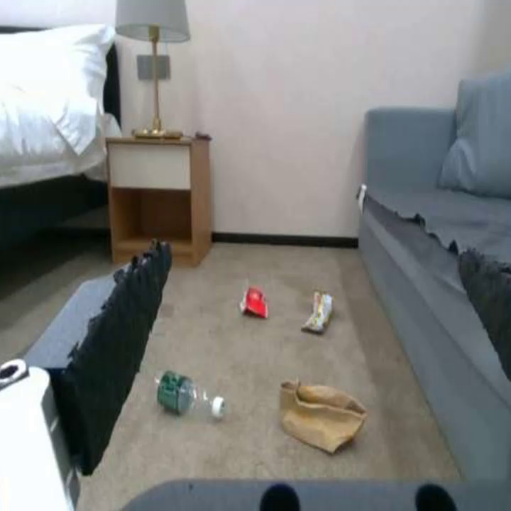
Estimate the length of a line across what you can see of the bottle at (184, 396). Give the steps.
Actual size ≈ 16.1 cm
Edges: (156, 383), (222, 415)
Size in pixels = √((222 - 156)² + (415 - 383)²) = 73 px
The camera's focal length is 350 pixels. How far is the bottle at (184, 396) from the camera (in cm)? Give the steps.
Depth = focal length × actual size / size in pixels = 350 × 16.1 / 73 = 77.2 cm
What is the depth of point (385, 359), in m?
1.021
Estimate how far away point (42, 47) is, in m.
1.619
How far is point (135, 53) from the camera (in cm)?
184.4
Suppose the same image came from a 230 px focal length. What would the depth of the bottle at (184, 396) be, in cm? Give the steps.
Depth = focal length × actual size / size in pixels = 230 × 16.1 / 73 = 50.7 cm
